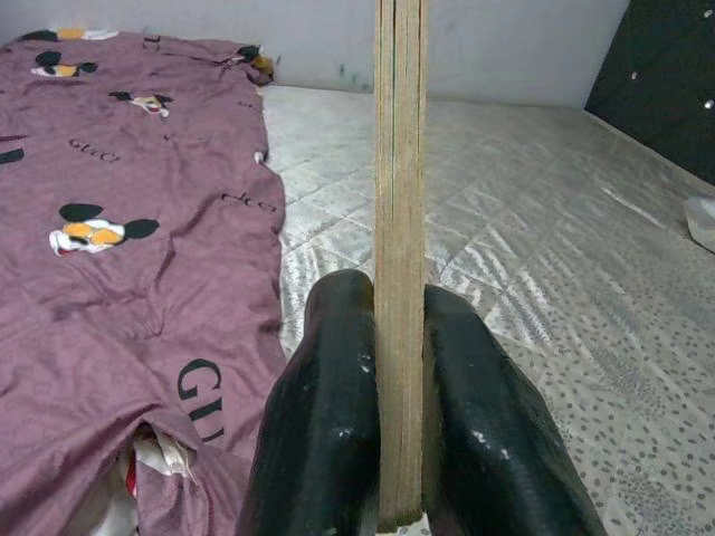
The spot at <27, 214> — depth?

I'd say 62.9 centimetres.

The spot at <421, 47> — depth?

I'd say 8.2 centimetres.

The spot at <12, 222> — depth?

I'd say 61.2 centimetres.

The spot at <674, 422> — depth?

I'd say 51.5 centimetres.

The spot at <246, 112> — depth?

I'd say 103.9 centimetres.

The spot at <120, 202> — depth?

I'd say 68.7 centimetres.

